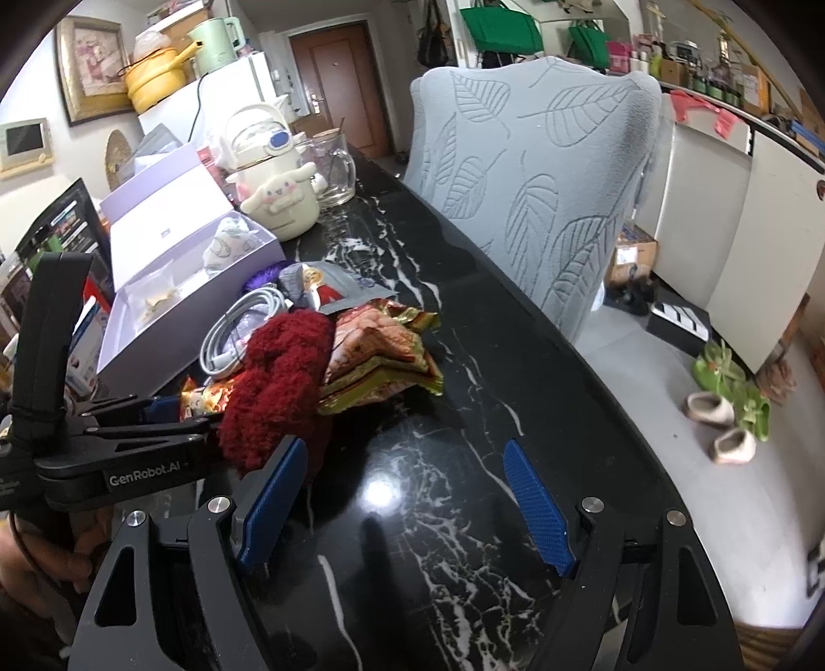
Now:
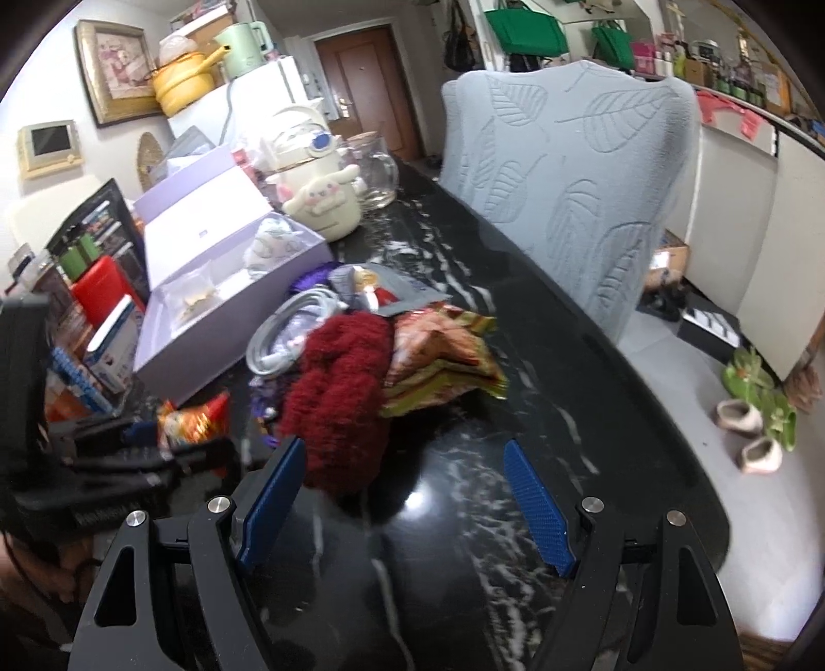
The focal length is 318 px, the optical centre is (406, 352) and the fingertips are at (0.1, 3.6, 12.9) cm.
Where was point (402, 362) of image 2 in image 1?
[338, 359]
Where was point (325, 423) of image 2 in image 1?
[261, 421]
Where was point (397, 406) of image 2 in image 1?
[336, 403]
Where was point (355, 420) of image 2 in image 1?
[289, 418]
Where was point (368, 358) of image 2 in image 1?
[305, 357]
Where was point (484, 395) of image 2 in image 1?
[425, 391]
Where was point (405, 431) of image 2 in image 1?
[349, 429]
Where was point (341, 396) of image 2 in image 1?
[276, 394]
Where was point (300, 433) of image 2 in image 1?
[238, 431]
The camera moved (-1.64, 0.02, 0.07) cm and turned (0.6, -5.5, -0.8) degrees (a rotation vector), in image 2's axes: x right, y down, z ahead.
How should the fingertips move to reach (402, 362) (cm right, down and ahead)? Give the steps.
Same point in image 1: (338, 359)
Lens distortion: small
Without the rotation = (338, 359) rotated by (-0.6, 5.5, 0.8) degrees = (369, 361)
Parallax in x = 369 - 402 = -33 px
Pixels from centre = 369 - 406 = -37 px
Depth = (focal length · move right - pixels from centre · move ahead) / parallax = (318 · (-1.64) - (-37) · 0.07) / (-33) = (-521.52 - (-2.59)) / (-33) = -518.93 / (-33) = 15.7 cm
Right of the camera = (x - centre x) · depth / focal length = (402 - 406) · 15.7 / 318 = -0.2 cm
Down from the camera = (y - centre y) · depth / focal length = (362 - 352) · 15.7 / 318 = 0.5 cm
From the fingertips = (right, down, depth) - fingertips = (-0.2, 0.5, 15.7) - (0.1, 3.6, 12.9) = (-0.3, -3.1, 2.8) cm
Between the fingers? no
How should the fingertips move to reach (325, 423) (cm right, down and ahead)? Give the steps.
Same point in image 1: (261, 421)
Lens distortion: too large to triangulate
Depth by eye ≈ 12.9 cm
Right of the camera ≈ -3.4 cm
Down from the camera ≈ 3.0 cm
From the fingertips = (right, down, depth) - fingertips = (-3.4, 3.0, 12.9) - (0.1, 3.6, 12.9) = (-3.5, -0.6, 0.0) cm
Between the fingers? maybe
